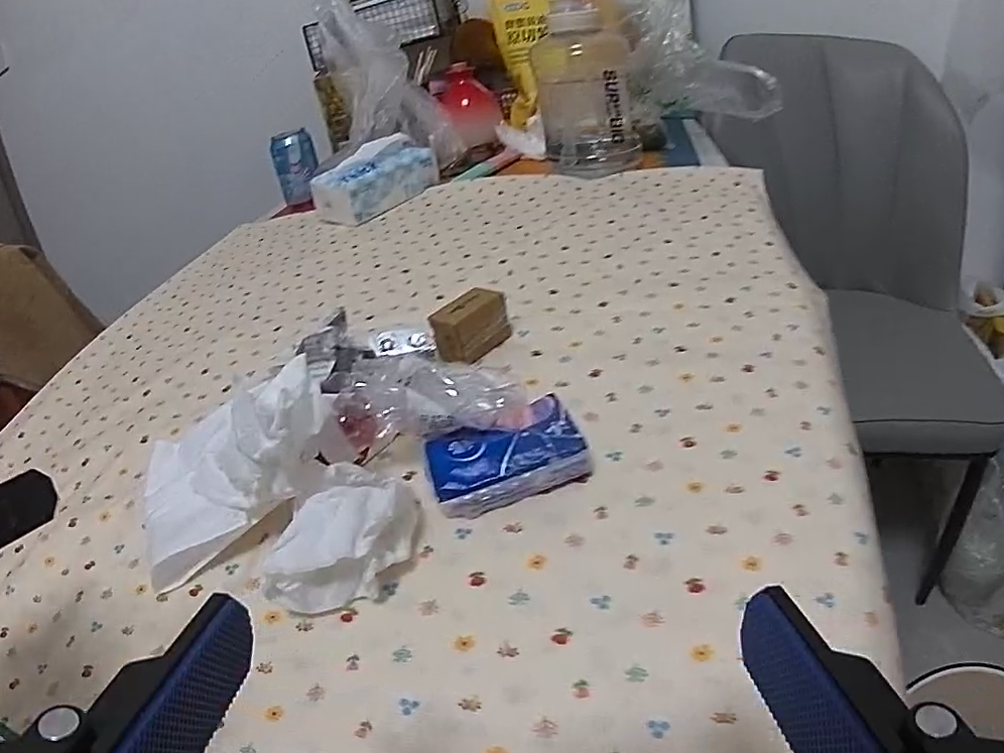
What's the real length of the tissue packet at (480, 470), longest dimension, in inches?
2.8 in
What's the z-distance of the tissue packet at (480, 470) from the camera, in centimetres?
28.3 cm
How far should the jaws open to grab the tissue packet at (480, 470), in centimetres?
3.4 cm
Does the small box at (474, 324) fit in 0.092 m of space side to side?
Yes
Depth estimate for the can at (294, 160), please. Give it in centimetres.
82.2 cm
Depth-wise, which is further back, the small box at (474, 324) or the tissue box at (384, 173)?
The tissue box
